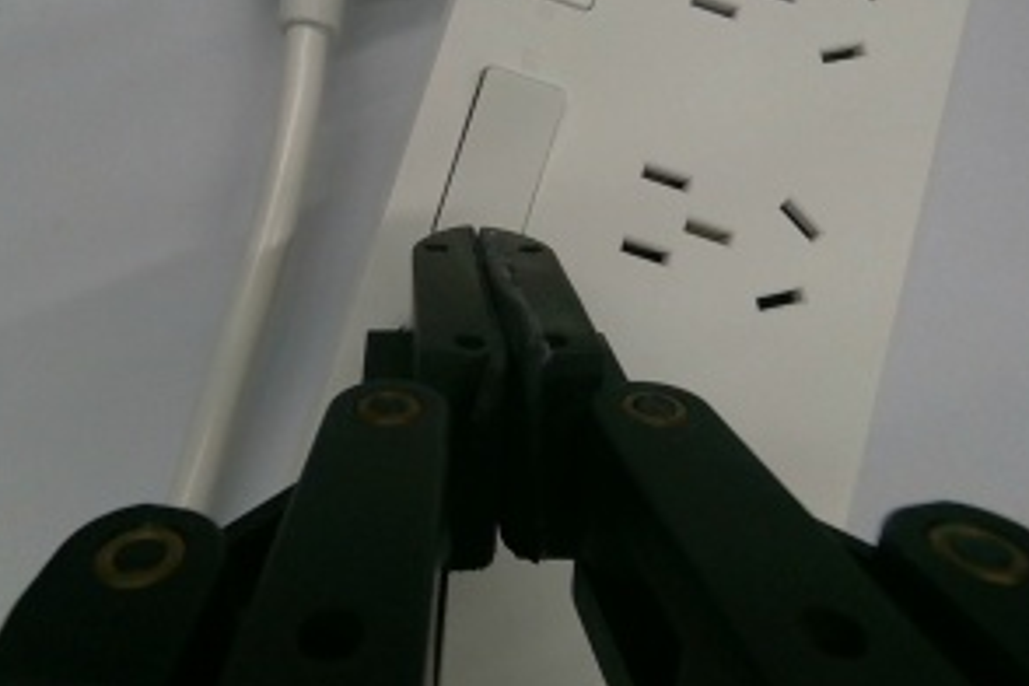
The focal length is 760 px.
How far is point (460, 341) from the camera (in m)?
0.08
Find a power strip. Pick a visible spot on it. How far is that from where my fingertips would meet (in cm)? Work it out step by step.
Where the fingertips would meet: pixel (491, 301), depth ≈ 11.2 cm
Power strip: pixel (684, 106), depth ≈ 12.4 cm
Ahead = object depth − fingertip depth = 12.4 − 11.2 = 1.2 cm
Right of the fingertips ≈ 3.3 cm
Down from the fingertips ≈ -3.2 cm
Distance = √(ahead² + right² + down²) = √(1.2² + 3.3² + (-3.2)²) = 4.8 cm
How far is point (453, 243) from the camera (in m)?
0.10
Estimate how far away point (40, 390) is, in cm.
13.7
